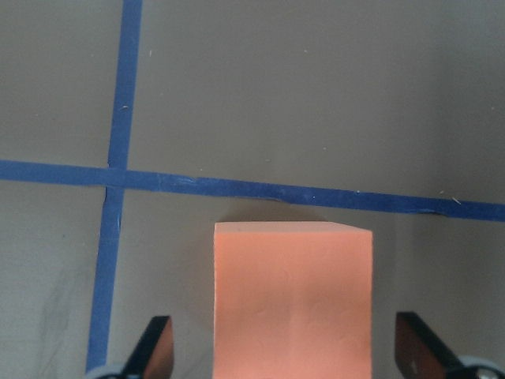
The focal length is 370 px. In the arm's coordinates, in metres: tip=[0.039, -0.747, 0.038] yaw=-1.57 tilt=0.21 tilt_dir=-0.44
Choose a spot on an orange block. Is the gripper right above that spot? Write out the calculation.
Orange block: at (293, 292)
Spot straight below the gripper: (281, 322)
Gap right in the picture ≈ 0.001 m
Gap up in the picture ≈ 0.017 m
Picture right, in the arm's axes = (cos(yaw), sin(yaw)) = (cos(-1.57), sin(-1.57)) = (0.001, -1.000)
Picture up, in the arm's axes = (-sin(yaw), cos(yaw)) = (1.000, 0.001)
Move = gap right × picture right + gap up × picture up = 0.001 × (0.001, -1.000) + 0.017 × (1.000, 0.001) = (0.017, -0.001) m
New position = tip + move = (0.039, -0.747) + (0.017, -0.001) = (0.056, -0.748) m
Length of the move = √(0.017² + (-0.001)²) = 0.017 m
Lined up (within 0.02 m)? 0.017 < 0.02, so yes
